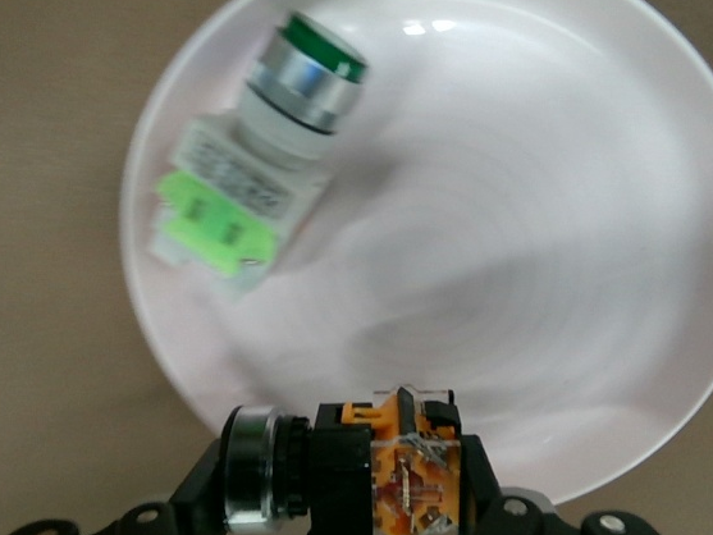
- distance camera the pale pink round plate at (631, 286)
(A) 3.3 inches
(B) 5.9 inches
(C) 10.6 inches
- (B) 5.9 inches
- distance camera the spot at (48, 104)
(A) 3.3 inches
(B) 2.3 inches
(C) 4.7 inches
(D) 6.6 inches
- (D) 6.6 inches
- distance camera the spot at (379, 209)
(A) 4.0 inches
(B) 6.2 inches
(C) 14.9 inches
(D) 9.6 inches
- (B) 6.2 inches
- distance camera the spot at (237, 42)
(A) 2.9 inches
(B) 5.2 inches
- (B) 5.2 inches
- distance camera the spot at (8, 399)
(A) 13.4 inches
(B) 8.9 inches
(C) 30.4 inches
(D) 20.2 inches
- (B) 8.9 inches
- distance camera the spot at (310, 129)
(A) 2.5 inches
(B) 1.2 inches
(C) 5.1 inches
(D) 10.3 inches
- (C) 5.1 inches
